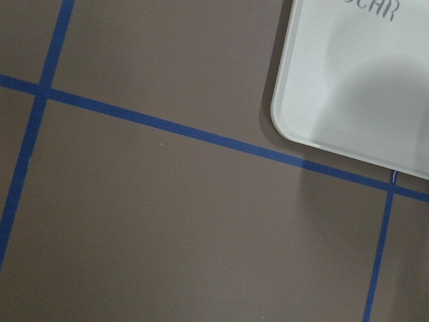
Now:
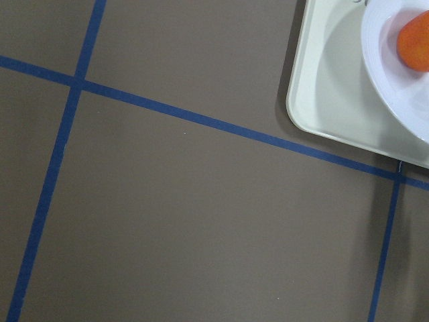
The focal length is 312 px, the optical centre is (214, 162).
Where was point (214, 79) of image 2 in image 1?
[193, 86]
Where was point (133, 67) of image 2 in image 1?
[105, 74]
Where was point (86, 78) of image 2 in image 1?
[52, 87]
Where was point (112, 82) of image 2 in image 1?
[81, 90]
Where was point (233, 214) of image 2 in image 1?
[214, 230]
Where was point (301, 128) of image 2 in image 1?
[287, 137]
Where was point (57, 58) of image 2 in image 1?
[21, 65]
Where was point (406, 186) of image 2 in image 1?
[401, 196]
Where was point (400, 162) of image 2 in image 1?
[394, 173]
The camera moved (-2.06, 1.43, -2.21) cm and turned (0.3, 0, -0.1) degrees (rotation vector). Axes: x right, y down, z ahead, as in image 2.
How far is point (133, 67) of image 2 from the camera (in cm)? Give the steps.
Same point in image 1: (105, 74)
Lens distortion: small
Corrected for the turn = (105, 74) rotated by (-0.3, 0, 0.1) degrees = (105, 76)
Parallax in x = 105 - 133 = -28 px
Pixels from centre = 105 - 214 = -109 px
Depth = (focal length · move right - pixels from centre · move ahead) / parallax = (312 · (-2.06) - (-109) · (-2.21)) / (-28) = (-642.72 - 240.89) / (-28) = -883.61 / (-28) = 31.6 cm
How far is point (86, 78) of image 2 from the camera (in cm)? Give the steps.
Same point in image 1: (52, 87)
Lens distortion: small
Corrected for the turn = (52, 87) rotated by (-0.3, 0, 0.1) degrees = (52, 88)
Parallax in x = 52 - 86 = -34 px
Pixels from centre = 52 - 214 = -162 px
Depth = (focal length · move right - pixels from centre · move ahead) / parallax = (312 · (-2.06) - (-162) · (-2.21)) / (-34) = (-642.72 - 358.02) / (-34) = -1000.74 / (-34) = 29.4 cm
